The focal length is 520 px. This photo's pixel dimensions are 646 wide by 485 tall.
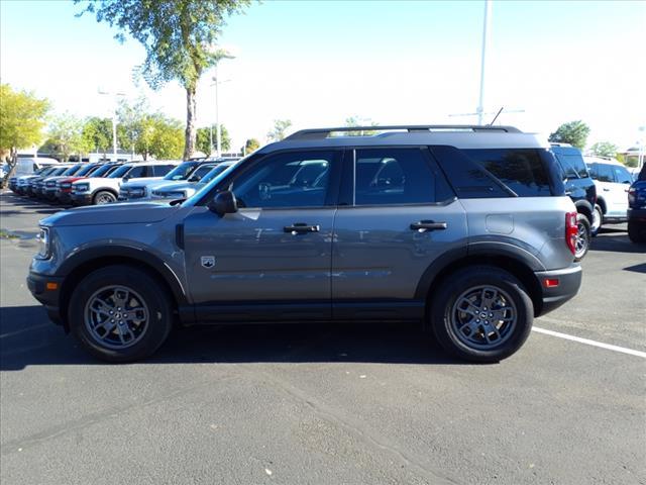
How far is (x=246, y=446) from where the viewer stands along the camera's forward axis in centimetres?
322

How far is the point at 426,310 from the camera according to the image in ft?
14.9

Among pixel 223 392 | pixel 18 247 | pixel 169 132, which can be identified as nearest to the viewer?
pixel 223 392

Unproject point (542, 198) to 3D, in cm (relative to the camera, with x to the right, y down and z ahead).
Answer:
(186, -37, 443)

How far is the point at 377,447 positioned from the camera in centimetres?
320

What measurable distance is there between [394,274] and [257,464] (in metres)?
1.95

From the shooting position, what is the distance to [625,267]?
8.57 m

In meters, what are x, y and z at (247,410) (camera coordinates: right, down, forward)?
(-0.53, 1.19, 3.68)

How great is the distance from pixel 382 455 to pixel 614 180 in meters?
11.9

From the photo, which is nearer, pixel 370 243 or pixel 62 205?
pixel 370 243

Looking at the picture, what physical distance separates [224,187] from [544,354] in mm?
3211

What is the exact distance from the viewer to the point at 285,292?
4402mm

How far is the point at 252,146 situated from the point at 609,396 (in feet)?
247

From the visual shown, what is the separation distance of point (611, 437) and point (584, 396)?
1.88ft

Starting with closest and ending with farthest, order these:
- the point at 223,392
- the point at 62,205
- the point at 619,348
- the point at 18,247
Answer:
the point at 223,392, the point at 619,348, the point at 18,247, the point at 62,205

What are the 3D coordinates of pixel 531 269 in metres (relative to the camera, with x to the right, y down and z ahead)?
(1.76, 0.23, 4.41)

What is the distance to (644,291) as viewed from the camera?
689 centimetres

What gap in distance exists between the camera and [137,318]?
4551 millimetres

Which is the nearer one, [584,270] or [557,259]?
[557,259]

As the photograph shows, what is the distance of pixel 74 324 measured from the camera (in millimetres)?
4496

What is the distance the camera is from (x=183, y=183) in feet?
42.1

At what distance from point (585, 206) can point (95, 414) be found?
379 inches
